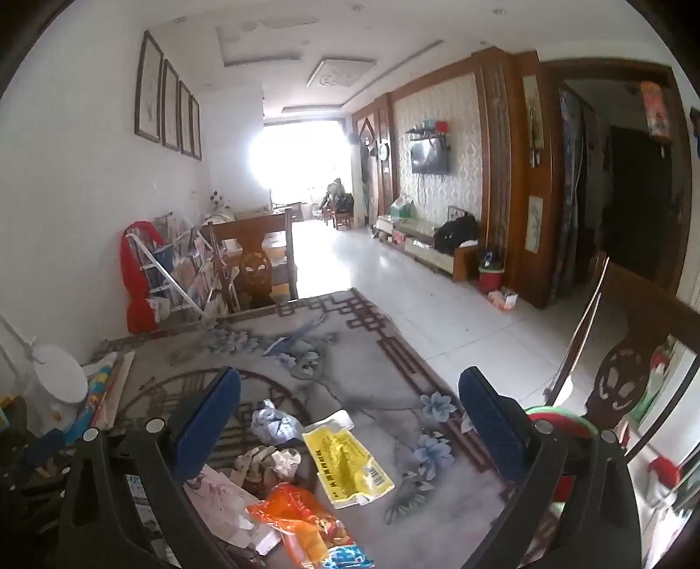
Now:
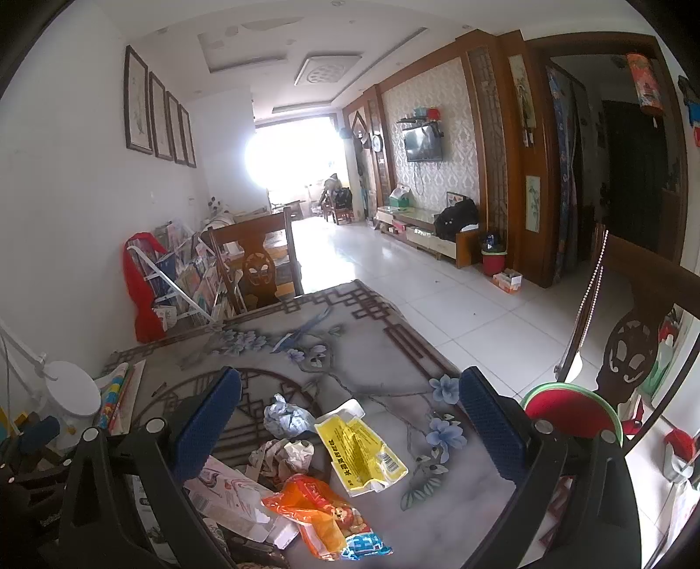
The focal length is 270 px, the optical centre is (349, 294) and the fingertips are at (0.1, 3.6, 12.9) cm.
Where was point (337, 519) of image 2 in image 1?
[321, 530]
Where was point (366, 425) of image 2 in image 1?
[354, 437]
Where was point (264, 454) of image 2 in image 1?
[250, 460]
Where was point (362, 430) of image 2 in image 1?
[350, 442]
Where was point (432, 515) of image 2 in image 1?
[416, 531]
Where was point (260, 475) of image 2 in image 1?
[245, 480]
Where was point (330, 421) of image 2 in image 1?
[318, 431]
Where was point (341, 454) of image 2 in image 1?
[327, 465]
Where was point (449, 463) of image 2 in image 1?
[435, 480]
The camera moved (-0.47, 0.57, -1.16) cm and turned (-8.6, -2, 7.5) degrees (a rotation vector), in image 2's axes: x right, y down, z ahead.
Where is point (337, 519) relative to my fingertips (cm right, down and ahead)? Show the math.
Same point in image 1: (321, 530)
Lens distortion: too large to triangulate
Depth ≈ 19.1 cm
Right of the camera ≈ -1.1 cm
Down from the camera ≈ 21.7 cm
From the fingertips = (right, down, depth) - fingertips = (-1.1, 21.7, 19.1) - (0.1, 3.6, 12.9) = (-1.2, 18.1, 6.2) cm
Between the fingers? no
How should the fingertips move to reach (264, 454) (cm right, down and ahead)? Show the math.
Same point in image 1: (250, 460)
Lens distortion: too large to triangulate
Depth ≈ 26.4 cm
Right of the camera ≈ -10.0 cm
Down from the camera ≈ 18.8 cm
From the fingertips = (right, down, depth) - fingertips = (-10.0, 18.8, 26.4) - (0.1, 3.6, 12.9) = (-10.1, 15.2, 13.5) cm
Between the fingers? no
